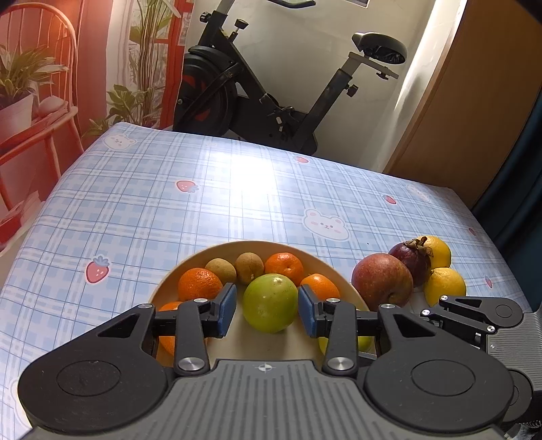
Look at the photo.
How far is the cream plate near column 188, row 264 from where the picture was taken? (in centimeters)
20 cm
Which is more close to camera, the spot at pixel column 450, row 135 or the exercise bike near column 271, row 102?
The spot at pixel column 450, row 135
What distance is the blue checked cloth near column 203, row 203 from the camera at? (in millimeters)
297 mm
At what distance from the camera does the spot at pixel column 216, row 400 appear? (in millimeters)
47 mm
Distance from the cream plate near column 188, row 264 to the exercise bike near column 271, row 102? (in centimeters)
72 cm
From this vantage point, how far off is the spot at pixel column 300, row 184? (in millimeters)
380 mm
